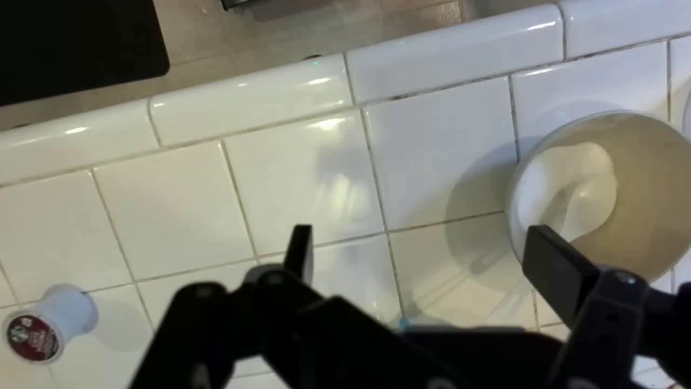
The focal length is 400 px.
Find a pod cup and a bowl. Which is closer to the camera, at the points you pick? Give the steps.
Pod cup: at (70, 316), depth ~ 33.3 cm
Bowl: at (656, 216), depth ~ 27.3 cm
Depths: 27.3 < 33.3
Closer: bowl
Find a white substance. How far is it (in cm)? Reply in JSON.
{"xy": [540, 178], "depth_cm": 29.5}
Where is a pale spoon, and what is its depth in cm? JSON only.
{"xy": [591, 207], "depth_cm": 29.9}
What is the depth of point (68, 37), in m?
0.916
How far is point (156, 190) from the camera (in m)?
0.320
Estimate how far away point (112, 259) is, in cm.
34.0
